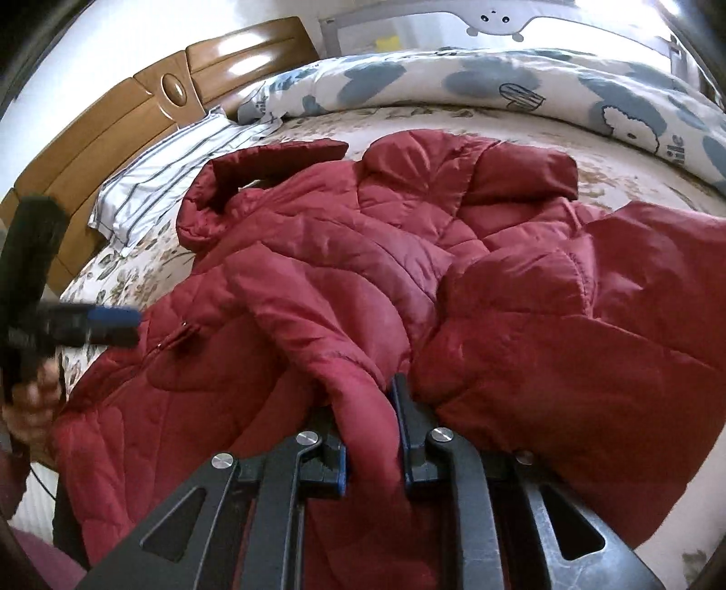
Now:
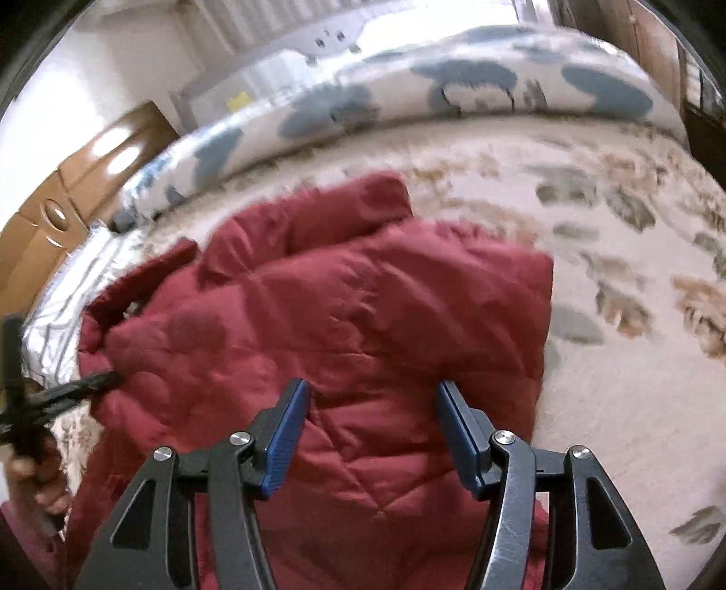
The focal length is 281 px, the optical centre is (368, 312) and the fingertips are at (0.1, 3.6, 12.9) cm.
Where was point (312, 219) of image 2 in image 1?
[496, 163]
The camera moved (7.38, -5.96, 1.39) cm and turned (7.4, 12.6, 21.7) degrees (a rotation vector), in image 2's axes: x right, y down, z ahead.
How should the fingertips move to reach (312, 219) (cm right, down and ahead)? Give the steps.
In image 1: (496, 163)
Lens distortion: too large to triangulate
Estimated depth ≈ 25.2 cm
Right of the camera ≈ -5.3 cm
Down from the camera ≈ -8.7 cm
Offset = (right, down, depth) - fingertips = (-5.3, -8.7, 25.2) - (0.1, 3.6, 12.9) = (-5.4, -12.3, 12.3) cm
Is that point where the fingertips would close? no
